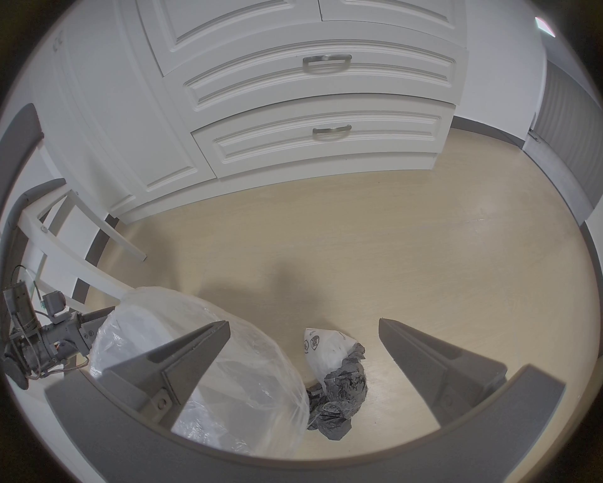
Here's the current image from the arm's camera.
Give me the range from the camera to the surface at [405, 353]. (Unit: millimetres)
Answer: 62 millimetres
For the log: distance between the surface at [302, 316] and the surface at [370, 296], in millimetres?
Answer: 145 millimetres
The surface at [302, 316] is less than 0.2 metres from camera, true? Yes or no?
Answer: no
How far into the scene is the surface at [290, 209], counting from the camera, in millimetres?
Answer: 485 millimetres
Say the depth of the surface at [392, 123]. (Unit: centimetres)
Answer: 36.4 centimetres
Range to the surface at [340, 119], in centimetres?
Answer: 37.0 centimetres
